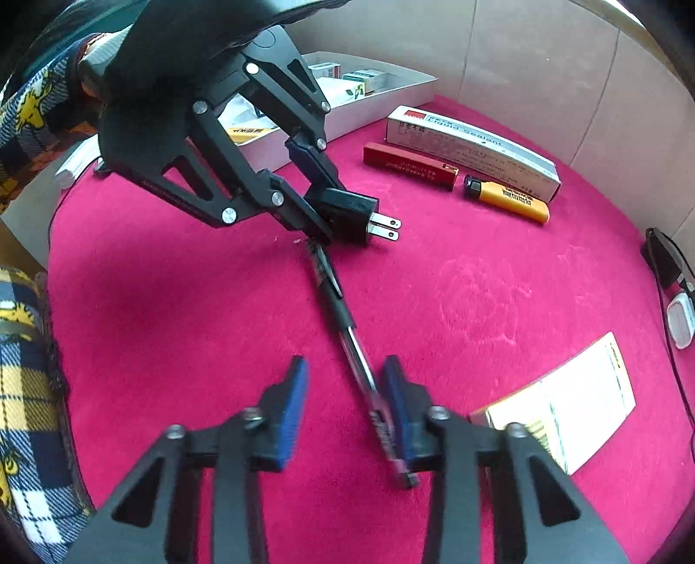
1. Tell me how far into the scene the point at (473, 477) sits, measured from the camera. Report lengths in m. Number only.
0.049
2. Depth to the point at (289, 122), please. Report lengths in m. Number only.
0.109
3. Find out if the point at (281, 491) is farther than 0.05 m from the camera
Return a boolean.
true
